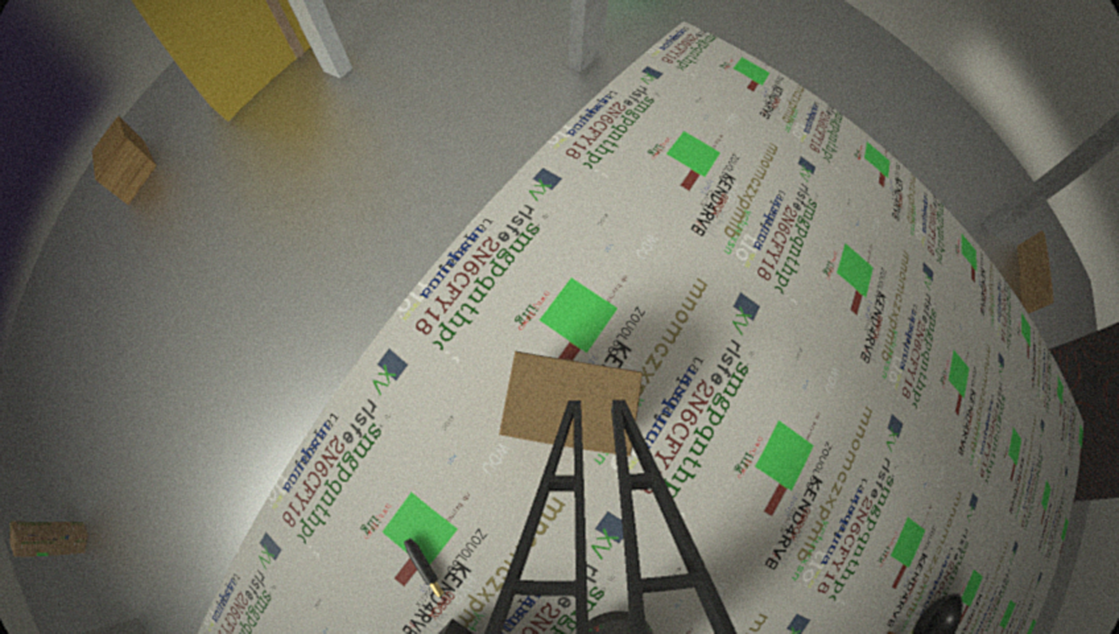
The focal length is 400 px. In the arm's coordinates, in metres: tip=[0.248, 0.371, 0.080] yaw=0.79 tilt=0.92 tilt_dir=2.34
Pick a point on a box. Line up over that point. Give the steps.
Box: at (550, 391)
Spot straight below the gripper: (579, 416)
Gap right in the image ≈ -0.013 m
Gap up in the image ≈ 0.011 m
Image right, in the arm's axes = (cos(yaw), sin(yaw)) = (cos(0.79), sin(0.79)) = (0.704, 0.710)
Image up, in the arm's axes = (-sin(yaw), cos(yaw)) = (-0.710, 0.704)
Move = gap right * image right + gap up * image up = -0.013 * (0.704, 0.710) + 0.011 * (-0.710, 0.704) = (-0.017, -0.001) m
New position = tip + move = (0.248, 0.371) + (-0.017, -0.001) = (0.231, 0.370) m
Distance to move = sqrt((-0.017)^2 + (-0.001)^2) = 0.017 m
Lined up already (within 0.02 m)? 0.017 < 0.02, so yes
